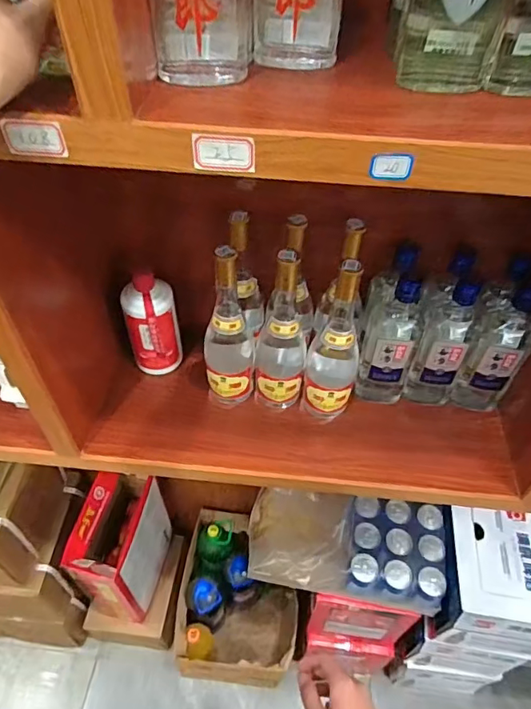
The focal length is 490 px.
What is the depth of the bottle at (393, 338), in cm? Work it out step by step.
Opposite edges: (412, 274), (370, 400)
Actual size: about 19.1 cm
Size in the image = sqrt((412 - 370)^2 + (400 - 274)^2) = 133 px
Distance from the camera = focal length * actual size / size in the image = 490 * 19.1 / 133 = 70.4 cm
